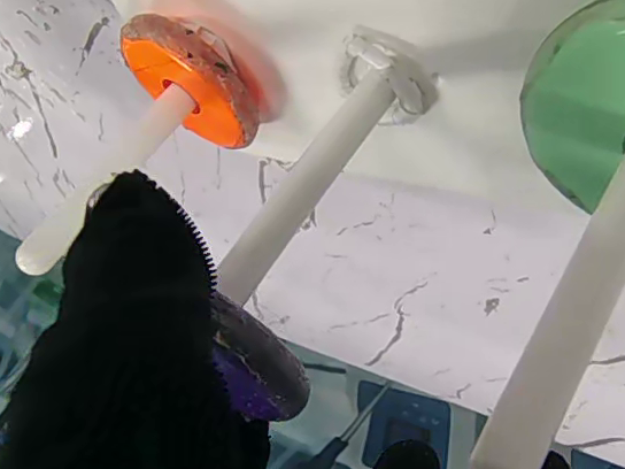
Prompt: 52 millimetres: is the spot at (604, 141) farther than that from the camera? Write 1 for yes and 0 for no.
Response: 1

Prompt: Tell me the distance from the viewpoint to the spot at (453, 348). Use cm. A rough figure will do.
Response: 30 centimetres or so.

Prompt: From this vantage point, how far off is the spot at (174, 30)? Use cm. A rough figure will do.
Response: Looks like 19 centimetres.

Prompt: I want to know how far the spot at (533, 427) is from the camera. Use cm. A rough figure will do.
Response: Approximately 9 centimetres.

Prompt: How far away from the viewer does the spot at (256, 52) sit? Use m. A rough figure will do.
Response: I'd estimate 0.19 metres.

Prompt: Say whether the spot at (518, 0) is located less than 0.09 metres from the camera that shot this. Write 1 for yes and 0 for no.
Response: 0

